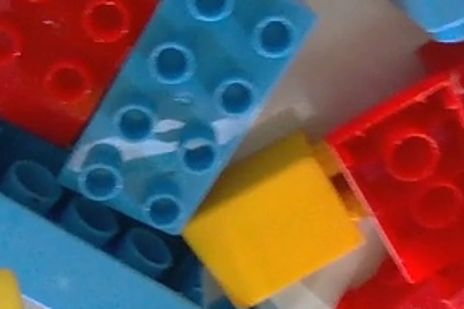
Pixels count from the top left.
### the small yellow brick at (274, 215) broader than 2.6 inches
no

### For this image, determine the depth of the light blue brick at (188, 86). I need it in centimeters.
14.0

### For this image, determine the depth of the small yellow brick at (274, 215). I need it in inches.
6.2

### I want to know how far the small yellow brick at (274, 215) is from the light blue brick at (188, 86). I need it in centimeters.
4.2

